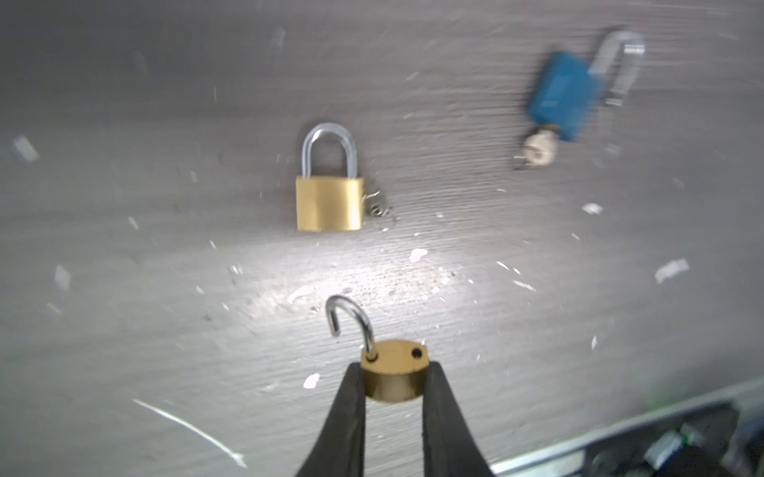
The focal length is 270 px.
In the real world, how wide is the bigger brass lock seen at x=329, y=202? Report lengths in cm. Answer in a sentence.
Measured across, the bigger brass lock seen at x=329, y=202 comes to 3.3cm.
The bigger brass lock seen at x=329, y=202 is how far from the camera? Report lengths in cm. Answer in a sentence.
The picture puts the bigger brass lock seen at x=329, y=202 at a depth of 14.4cm.
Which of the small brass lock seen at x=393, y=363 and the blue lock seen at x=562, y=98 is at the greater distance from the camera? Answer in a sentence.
Ranking the small brass lock seen at x=393, y=363 and the blue lock seen at x=562, y=98 by depth, the farther comes out as the blue lock.
